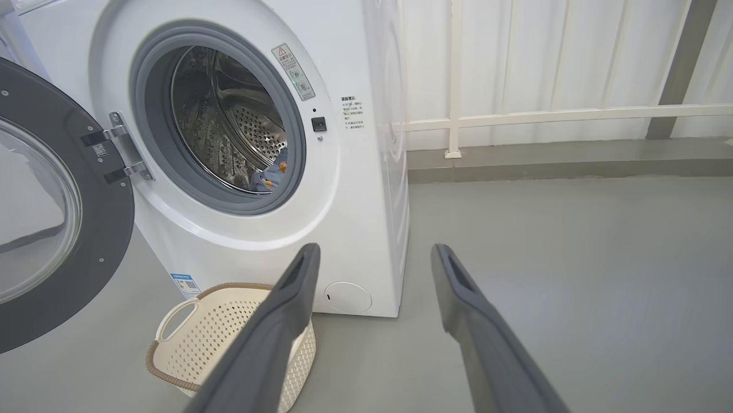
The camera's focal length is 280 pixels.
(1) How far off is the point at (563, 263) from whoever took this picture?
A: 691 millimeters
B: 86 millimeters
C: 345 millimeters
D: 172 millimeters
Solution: A
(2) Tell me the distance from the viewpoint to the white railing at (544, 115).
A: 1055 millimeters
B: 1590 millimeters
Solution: A
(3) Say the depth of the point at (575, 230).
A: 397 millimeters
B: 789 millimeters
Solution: B
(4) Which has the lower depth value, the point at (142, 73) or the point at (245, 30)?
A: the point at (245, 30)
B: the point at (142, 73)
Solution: A
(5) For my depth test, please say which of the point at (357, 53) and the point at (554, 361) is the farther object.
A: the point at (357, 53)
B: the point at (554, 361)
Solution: B
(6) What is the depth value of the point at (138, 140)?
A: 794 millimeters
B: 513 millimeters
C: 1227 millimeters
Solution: B
